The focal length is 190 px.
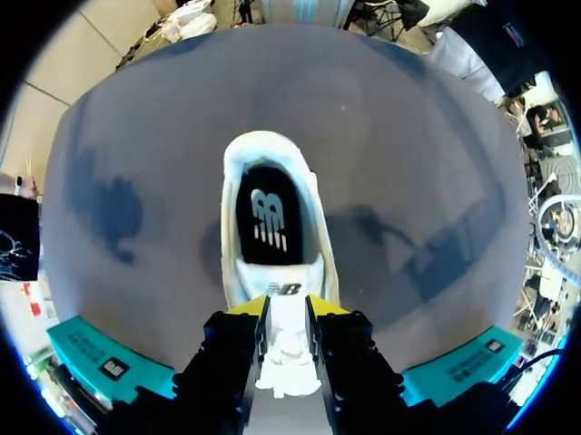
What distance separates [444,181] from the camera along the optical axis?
220 mm

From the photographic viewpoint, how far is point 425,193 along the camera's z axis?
0.22 m

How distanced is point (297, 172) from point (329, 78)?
211mm

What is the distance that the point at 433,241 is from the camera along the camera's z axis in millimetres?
219

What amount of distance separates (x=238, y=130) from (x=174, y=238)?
16.1 cm

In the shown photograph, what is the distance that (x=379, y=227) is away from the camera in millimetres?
218

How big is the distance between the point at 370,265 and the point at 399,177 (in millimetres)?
122

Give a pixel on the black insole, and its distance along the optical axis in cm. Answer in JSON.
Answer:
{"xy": [269, 218], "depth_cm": 17.5}

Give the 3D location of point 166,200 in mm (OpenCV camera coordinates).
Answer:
(-161, -28, 215)

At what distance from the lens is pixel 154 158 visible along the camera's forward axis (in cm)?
21.5

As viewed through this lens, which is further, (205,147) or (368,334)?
(205,147)

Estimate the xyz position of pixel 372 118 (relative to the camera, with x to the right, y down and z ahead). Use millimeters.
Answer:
(115, -143, 218)

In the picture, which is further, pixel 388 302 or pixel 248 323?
pixel 388 302

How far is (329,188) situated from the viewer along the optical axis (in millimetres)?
217

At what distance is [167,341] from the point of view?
215 mm

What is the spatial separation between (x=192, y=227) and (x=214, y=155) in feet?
0.30

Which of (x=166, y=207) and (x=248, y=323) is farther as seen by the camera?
(x=166, y=207)

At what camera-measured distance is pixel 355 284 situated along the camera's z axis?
0.22 m
